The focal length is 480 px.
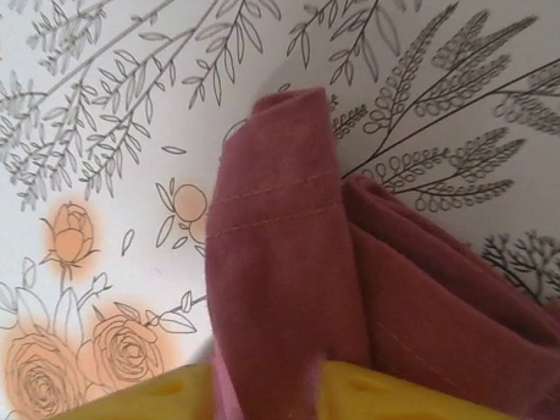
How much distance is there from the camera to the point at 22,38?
0.137m

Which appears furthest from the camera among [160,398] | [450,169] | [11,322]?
[11,322]

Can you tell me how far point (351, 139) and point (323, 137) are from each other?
0.015 m

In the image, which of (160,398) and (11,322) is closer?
(160,398)

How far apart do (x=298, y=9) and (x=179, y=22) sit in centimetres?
3.1

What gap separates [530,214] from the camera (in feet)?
0.299

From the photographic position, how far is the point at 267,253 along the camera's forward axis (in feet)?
0.297

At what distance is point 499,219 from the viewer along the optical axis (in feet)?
0.306

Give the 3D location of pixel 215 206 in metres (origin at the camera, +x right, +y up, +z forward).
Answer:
(-0.013, 0.001, 0.097)

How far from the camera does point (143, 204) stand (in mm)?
128

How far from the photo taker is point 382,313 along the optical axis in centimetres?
9.0

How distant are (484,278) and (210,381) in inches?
2.09

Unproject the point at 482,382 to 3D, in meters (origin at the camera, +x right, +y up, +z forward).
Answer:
(0.034, -0.029, 0.082)

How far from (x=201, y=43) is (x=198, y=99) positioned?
0.013m

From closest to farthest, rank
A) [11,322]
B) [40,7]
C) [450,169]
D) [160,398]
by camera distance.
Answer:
[160,398] < [450,169] < [40,7] < [11,322]

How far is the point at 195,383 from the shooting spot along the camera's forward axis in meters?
0.081

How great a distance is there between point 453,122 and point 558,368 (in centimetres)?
4.7

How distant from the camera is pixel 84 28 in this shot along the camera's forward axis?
12.7 cm

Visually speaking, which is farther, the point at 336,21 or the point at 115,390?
the point at 115,390

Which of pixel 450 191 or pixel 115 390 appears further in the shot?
pixel 115 390

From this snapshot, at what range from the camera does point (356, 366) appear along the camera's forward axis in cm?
8.9

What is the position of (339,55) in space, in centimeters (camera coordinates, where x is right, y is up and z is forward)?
(1.3, 3.3, 10.1)
